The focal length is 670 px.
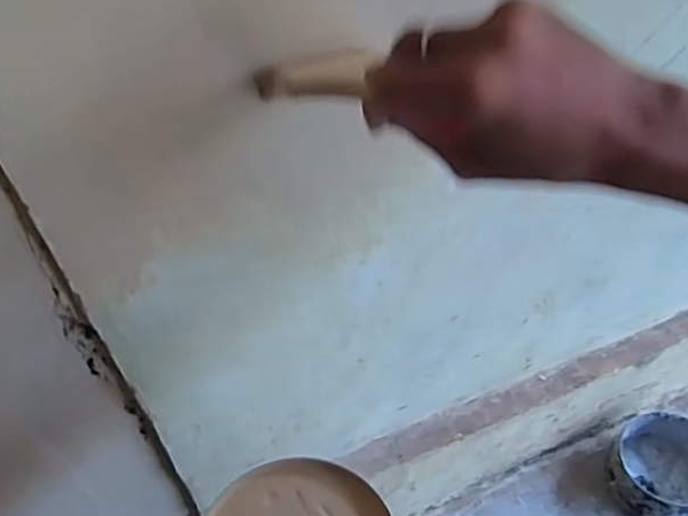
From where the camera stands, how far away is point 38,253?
475 millimetres

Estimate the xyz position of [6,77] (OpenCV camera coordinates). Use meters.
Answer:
(-0.183, -0.097, 0.378)

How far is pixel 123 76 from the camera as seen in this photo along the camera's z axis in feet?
1.32

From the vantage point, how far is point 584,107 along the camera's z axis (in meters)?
0.29

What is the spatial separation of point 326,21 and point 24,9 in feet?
0.53

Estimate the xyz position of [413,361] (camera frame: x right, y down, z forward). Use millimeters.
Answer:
(81, 123, 774)

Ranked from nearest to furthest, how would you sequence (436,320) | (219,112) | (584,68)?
(584,68) → (219,112) → (436,320)

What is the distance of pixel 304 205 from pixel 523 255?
0.969 ft

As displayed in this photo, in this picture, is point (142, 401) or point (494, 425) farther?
point (494, 425)

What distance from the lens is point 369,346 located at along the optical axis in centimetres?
71.5

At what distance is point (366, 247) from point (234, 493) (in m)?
0.24

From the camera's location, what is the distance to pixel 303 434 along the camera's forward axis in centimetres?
77.4

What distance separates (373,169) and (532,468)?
67.1 centimetres

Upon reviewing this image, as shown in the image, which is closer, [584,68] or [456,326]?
[584,68]

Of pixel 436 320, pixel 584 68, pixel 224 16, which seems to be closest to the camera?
pixel 584 68

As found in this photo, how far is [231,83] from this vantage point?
0.43 m

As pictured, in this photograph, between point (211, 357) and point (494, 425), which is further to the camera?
point (494, 425)

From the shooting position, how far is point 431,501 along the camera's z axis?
978mm

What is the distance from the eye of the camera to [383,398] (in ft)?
2.63

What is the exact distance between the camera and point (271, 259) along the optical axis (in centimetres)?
56.7

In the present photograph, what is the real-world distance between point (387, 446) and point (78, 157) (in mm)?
586

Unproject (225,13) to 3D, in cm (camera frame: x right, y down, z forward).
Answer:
(-6.7, -13.7, 39.4)

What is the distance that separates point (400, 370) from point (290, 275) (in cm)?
24.5
